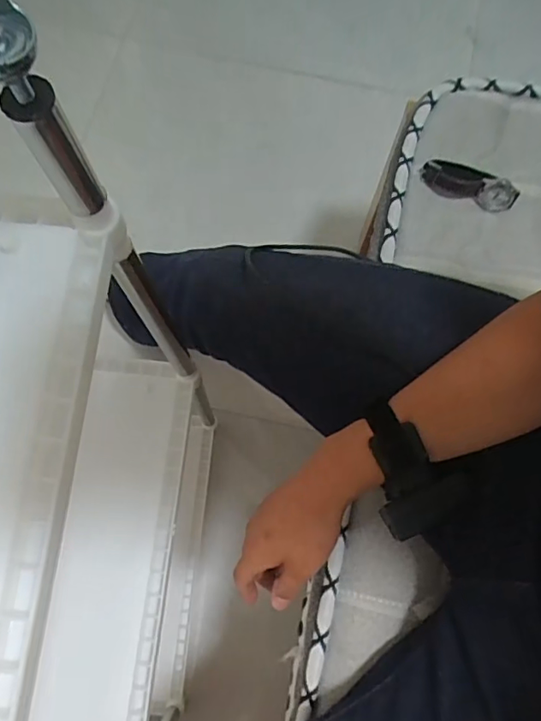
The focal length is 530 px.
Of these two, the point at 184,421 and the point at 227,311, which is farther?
the point at 184,421

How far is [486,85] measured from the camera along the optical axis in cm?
66.7

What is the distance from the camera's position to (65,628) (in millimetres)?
533

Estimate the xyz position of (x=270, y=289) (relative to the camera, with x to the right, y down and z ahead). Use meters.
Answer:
(0.000, -0.067, 0.497)

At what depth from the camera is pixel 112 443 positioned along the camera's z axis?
0.58 meters

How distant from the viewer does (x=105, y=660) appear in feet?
1.74

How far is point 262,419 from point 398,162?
0.49 meters

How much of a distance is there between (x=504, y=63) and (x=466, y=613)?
1.13 meters

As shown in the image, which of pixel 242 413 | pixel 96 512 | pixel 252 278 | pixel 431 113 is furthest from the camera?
pixel 242 413

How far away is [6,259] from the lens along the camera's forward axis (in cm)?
29.4

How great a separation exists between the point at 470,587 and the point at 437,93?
0.56 m

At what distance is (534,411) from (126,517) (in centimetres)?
41.3

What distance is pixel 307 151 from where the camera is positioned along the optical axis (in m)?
1.22

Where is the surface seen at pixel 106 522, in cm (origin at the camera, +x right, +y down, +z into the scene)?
(-17.5, 17.3, 56.3)

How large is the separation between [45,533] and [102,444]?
0.33 m

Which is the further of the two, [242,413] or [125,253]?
[242,413]

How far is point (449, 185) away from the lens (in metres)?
0.61

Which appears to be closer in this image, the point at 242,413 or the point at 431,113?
the point at 431,113

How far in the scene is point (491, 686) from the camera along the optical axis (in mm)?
371

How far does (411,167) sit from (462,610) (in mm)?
471

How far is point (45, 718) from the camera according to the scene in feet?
1.65

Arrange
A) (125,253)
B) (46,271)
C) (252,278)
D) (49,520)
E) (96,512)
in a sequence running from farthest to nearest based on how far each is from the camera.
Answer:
(96,512) → (252,278) → (125,253) → (46,271) → (49,520)

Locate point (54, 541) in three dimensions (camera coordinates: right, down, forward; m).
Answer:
(-0.108, 0.091, 0.264)
